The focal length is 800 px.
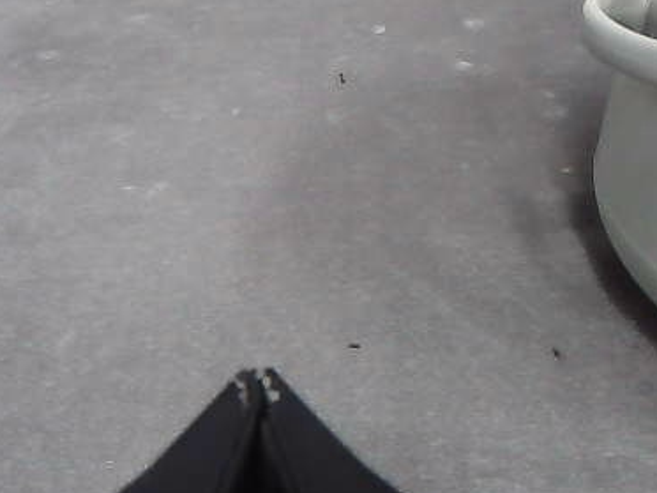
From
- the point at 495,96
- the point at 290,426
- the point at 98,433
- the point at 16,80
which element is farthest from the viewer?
the point at 16,80

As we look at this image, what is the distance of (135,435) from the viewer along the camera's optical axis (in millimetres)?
276

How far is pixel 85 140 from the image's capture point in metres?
0.458

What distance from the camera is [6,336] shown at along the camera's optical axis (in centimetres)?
32.0

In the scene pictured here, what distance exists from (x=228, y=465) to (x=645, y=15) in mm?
232

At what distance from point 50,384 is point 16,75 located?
32.2cm

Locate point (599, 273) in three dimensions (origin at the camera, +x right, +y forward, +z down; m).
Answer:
(0.110, 0.341, 0.011)

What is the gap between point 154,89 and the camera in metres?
0.512

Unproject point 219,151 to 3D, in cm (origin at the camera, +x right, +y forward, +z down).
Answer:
(-6.0, 44.0, -5.3)

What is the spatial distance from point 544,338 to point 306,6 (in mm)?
392

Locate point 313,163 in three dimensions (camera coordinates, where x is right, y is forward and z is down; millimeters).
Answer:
(-8, 424, -44)

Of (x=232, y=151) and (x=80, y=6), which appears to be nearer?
(x=232, y=151)

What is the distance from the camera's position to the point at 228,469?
95 mm

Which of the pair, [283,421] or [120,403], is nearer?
[283,421]

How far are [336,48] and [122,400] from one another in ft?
1.093

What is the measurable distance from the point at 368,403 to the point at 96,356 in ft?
0.355

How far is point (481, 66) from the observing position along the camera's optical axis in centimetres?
51.1

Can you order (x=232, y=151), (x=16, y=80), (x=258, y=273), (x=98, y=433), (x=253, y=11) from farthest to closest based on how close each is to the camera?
(x=253, y=11), (x=16, y=80), (x=232, y=151), (x=258, y=273), (x=98, y=433)

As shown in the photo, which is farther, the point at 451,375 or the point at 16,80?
the point at 16,80

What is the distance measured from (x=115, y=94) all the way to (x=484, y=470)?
35.2 cm

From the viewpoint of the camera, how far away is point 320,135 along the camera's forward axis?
0.450 metres

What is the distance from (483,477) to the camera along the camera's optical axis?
0.851ft

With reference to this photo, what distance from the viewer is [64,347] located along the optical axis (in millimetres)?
313
